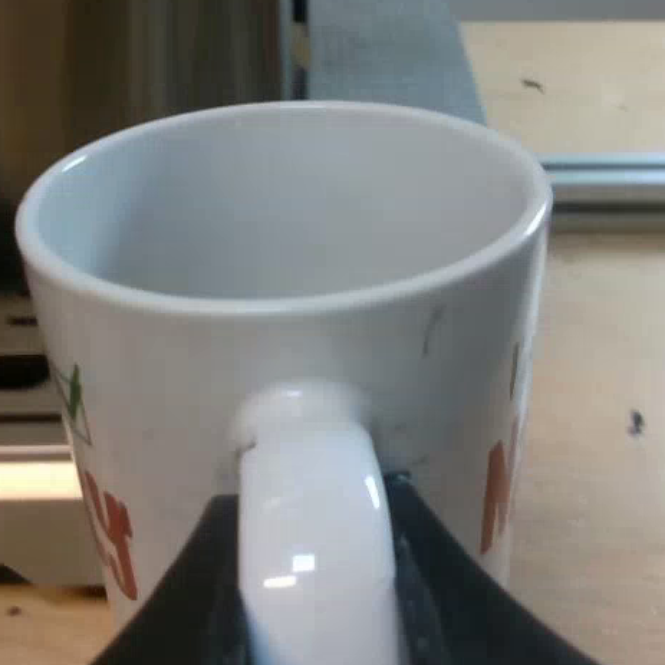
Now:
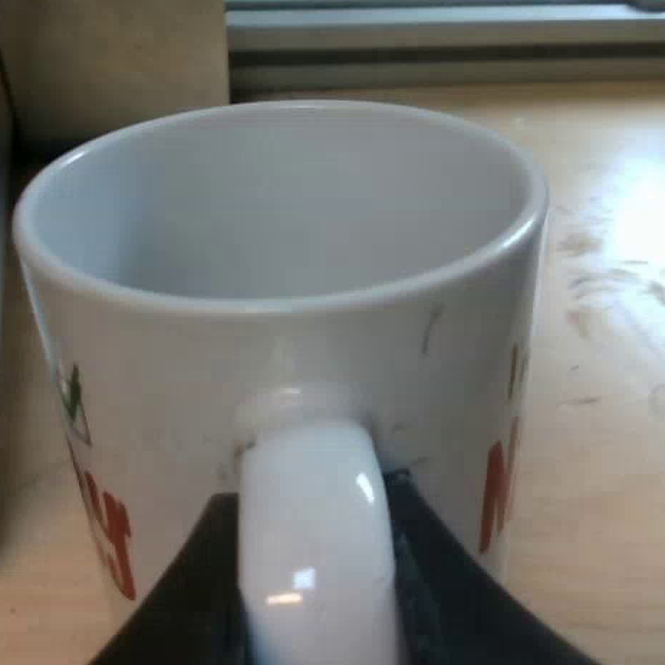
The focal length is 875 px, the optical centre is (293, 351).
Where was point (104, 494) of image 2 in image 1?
on the gripper
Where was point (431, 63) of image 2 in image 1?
[632, 210]
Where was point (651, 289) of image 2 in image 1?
out of view
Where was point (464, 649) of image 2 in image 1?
on the gripper
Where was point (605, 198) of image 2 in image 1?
out of view
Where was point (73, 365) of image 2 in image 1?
on the gripper
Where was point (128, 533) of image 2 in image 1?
on the gripper
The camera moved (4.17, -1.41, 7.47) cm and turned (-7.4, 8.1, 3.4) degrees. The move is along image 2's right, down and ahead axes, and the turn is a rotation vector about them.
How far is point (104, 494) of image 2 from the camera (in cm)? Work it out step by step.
Match in image 1: it moves with the camera, so can't triangulate
Depth ≈ 13.7 cm
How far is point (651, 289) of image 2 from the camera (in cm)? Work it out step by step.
Match in image 1: out of view, so can't triangulate
Depth ≈ 30.4 cm
